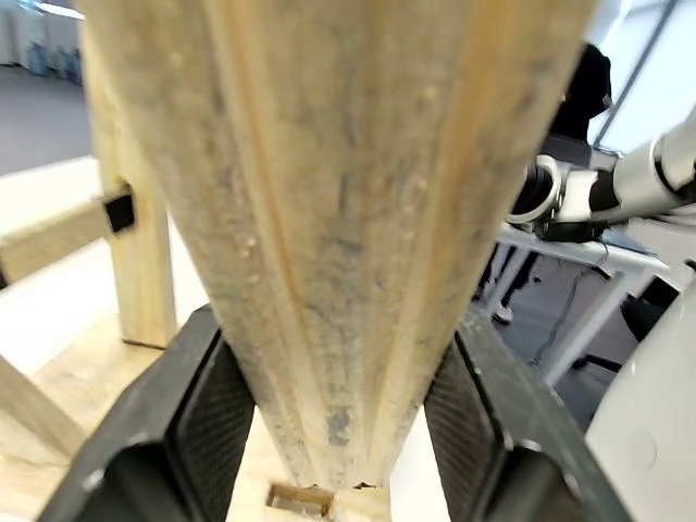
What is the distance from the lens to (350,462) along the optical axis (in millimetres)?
92

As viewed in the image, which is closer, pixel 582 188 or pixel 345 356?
pixel 345 356

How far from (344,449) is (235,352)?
4.2 centimetres

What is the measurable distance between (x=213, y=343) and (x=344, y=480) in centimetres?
6.6

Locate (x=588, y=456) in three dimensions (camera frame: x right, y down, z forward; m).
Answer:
(0.037, 0.027, 0.050)

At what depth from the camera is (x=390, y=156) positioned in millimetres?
37

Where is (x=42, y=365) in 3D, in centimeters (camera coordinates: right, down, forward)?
(-23.1, 6.7, 24.8)

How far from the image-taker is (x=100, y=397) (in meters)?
0.241

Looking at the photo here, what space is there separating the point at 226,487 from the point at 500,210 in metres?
0.075

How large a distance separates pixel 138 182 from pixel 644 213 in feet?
1.427

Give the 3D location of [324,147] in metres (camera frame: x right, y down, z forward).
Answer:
(-0.003, -0.014, 0.036)

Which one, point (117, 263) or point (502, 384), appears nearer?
point (502, 384)

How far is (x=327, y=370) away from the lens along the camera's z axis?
0.063m

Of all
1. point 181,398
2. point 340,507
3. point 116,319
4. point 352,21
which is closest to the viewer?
point 352,21

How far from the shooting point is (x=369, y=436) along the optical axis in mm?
81

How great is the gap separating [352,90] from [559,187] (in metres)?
0.406

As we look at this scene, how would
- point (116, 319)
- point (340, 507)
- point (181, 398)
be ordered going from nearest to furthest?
point (181, 398), point (340, 507), point (116, 319)

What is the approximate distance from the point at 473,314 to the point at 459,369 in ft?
0.050

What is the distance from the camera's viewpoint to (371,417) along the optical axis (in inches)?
2.94

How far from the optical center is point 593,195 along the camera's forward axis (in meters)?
0.344

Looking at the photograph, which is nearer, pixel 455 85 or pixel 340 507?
pixel 455 85

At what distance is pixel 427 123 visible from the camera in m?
0.035

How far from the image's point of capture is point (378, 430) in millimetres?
80
